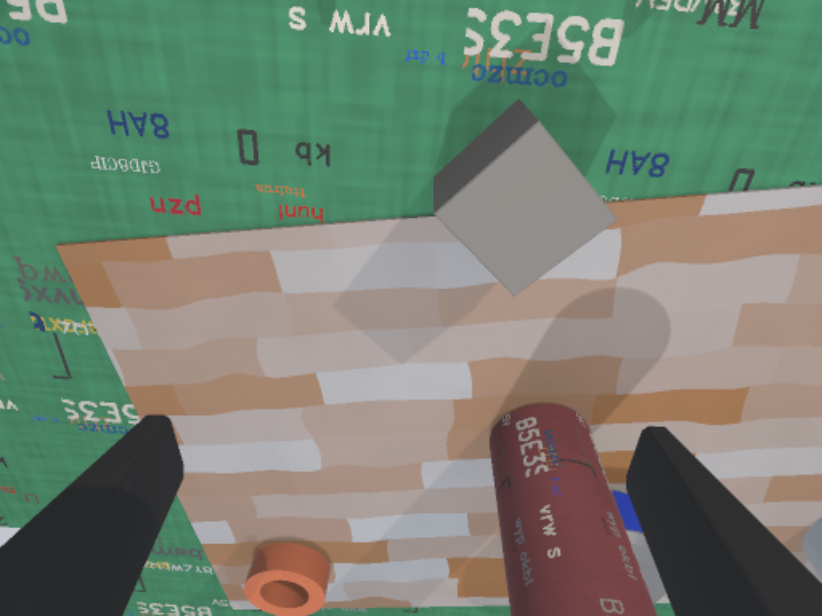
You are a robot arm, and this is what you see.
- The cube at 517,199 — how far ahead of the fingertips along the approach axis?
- The cube at 517,199 is 88 mm ahead.
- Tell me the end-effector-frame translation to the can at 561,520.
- Shift 60 mm right, 99 mm down and 57 mm forward.
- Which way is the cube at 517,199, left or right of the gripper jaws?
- I'd say right.
